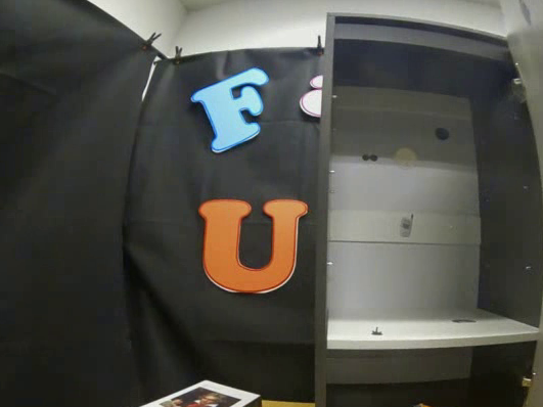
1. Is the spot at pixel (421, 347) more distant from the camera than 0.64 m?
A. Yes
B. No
B
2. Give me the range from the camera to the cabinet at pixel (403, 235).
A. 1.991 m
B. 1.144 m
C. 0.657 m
C
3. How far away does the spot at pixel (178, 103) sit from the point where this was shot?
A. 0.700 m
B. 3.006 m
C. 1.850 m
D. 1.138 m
D
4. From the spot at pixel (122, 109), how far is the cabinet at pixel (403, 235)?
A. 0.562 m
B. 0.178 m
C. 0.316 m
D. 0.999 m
D
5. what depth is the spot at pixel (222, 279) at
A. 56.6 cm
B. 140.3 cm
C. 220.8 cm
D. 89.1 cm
D
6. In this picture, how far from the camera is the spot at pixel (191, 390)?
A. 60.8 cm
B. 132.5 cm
A
